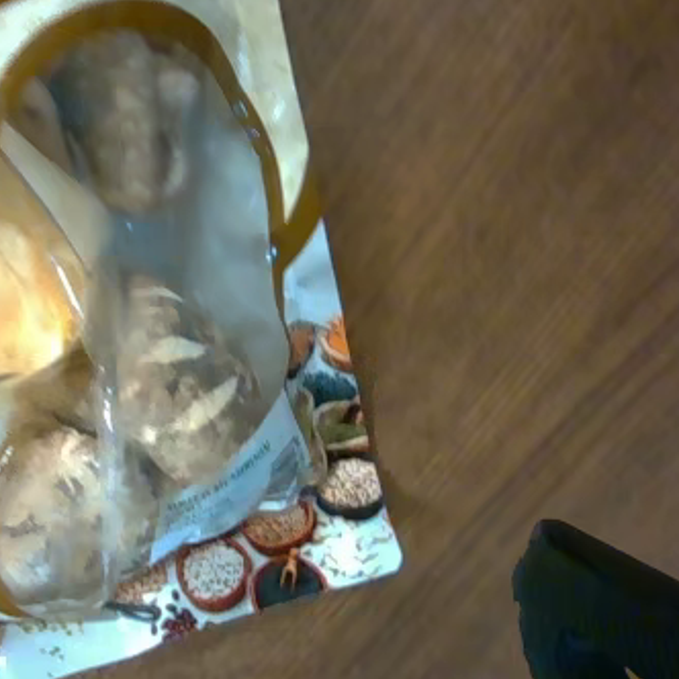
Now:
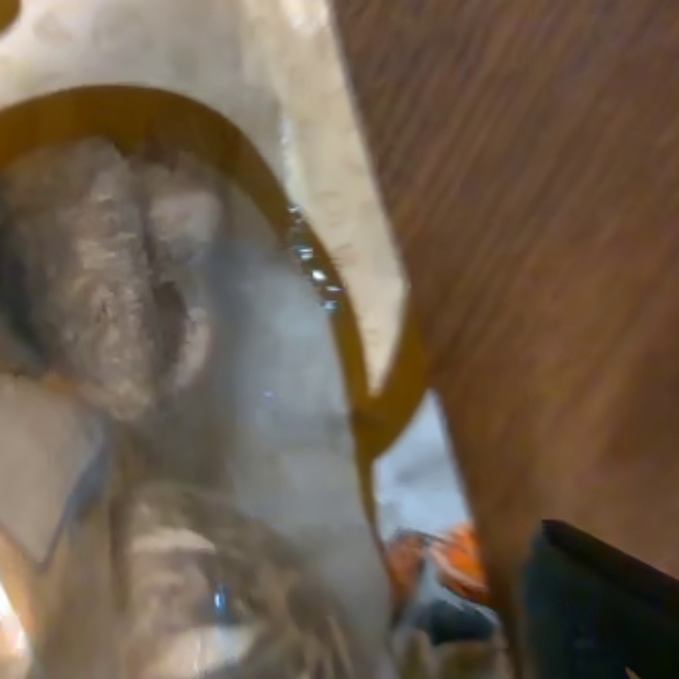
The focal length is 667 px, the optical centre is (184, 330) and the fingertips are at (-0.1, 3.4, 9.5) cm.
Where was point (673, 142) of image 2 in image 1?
[482, 73]
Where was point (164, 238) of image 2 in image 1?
[165, 98]
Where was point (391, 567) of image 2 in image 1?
[291, 341]
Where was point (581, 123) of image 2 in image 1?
[427, 60]
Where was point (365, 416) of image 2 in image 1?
[279, 237]
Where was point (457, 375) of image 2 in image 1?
[341, 221]
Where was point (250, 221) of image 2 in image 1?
[216, 99]
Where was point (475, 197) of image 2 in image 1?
[359, 100]
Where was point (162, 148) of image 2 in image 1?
[169, 40]
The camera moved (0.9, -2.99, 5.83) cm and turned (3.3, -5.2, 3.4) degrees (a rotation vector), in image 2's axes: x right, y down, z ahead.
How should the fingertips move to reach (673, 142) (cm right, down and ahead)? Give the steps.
In image 1: (482, 73)
Lens distortion: small
Without the rotation = (482, 73) rotated by (-3.3, 5.2, -3.4) degrees = (535, 87)
Shift in x = 535 - 673 = -138 px
Pixels from centre = 535 - 184 = 351 px
Depth = (focal length * move right - pixels from centre * move ahead) / shift = (667 * 0.9 - 351 * 5.83) / (-138) = (600.3 - 2046.33) / (-138) = -1446.03 / (-138) = 10.5 cm
Right of the camera = (x - centre x) * depth / focal length = (673 - 184) * 10.5 / 667 = 7.7 cm
Down from the camera = (y - centre y) * depth / focal length = (142 - 330) * 10.5 / 667 = -3.0 cm
Offset = (right, down, depth) - fingertips = (7.7, -3.0, 10.5) - (-0.1, 3.4, 9.5) = (7.8, -6.4, 1.0) cm
Between the fingers? no
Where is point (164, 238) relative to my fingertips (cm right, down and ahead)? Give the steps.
In image 1: (165, 98)
Lens distortion: small
Without the rotation = (165, 98) rotated by (-3.3, 5.2, -3.4) degrees = (213, 140)
Shift in y = 140 - 238 = -98 px
Pixels from centre = 140 - 330 = -190 px
Depth = (focal length * move down - pixels from centre * move ahead) / shift = (667 * (-2.99) - (-190) * 5.83) / (-98) = (-1994.33 - (-1107.7)) / (-98) = -886.63 / (-98) = 9.0 cm
Right of the camera = (x - centre x) * depth / focal length = (164 - 184) * 9.0 / 667 = -0.3 cm
Down from the camera = (y - centre y) * depth / focal length = (238 - 330) * 9.0 / 667 = -1.2 cm
Offset = (right, down, depth) - fingertips = (-0.3, -1.2, 9.0) - (-0.1, 3.4, 9.5) = (-0.2, -4.6, -0.5) cm
Between the fingers? no
